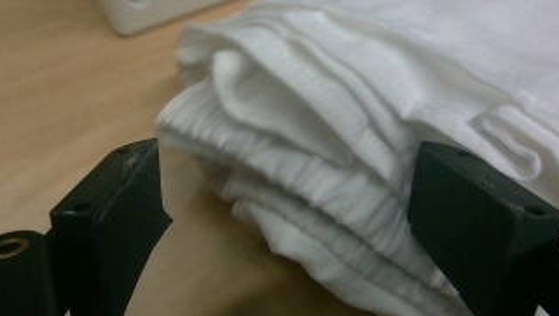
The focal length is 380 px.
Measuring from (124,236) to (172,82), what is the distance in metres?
0.11

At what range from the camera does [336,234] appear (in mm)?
101

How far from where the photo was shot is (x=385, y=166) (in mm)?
96

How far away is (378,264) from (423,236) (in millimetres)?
15

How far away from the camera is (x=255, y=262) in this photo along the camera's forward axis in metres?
0.14

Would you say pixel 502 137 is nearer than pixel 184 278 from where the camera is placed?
Yes

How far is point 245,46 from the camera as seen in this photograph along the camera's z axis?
10.0 cm

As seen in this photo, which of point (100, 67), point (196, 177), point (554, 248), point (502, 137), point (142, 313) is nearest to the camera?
point (554, 248)

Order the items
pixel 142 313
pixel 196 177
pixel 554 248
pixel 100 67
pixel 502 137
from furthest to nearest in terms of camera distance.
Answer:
pixel 100 67 > pixel 196 177 > pixel 142 313 > pixel 502 137 > pixel 554 248

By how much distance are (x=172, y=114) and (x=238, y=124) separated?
0.071 feet

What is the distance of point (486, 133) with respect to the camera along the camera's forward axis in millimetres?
95

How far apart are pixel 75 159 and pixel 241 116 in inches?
3.55

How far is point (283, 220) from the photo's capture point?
10.5cm

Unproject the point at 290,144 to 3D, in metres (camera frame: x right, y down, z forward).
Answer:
(0.003, -0.004, 0.100)

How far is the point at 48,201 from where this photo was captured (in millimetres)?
140

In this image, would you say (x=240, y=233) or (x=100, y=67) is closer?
(x=240, y=233)

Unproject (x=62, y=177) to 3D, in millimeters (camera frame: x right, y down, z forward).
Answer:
(-87, 8, 146)

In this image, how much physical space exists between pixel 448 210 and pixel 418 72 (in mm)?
37

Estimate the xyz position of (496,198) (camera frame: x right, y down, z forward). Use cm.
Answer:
(4.0, 0.7, 7.4)

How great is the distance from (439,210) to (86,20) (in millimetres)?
186

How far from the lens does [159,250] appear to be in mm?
137

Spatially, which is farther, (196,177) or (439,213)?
(196,177)

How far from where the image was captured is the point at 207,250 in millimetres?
139
